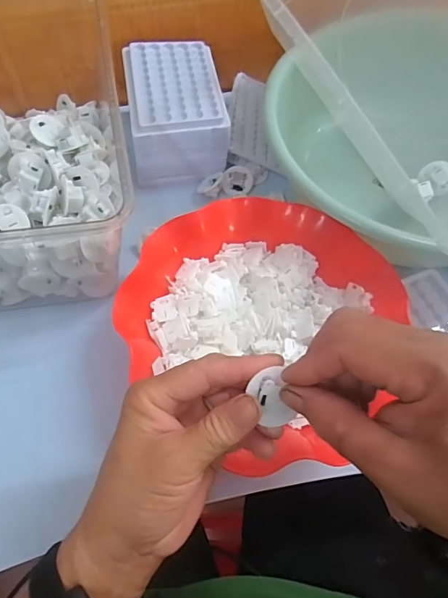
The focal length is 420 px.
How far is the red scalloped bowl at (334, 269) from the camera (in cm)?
36.2
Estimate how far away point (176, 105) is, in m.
0.43
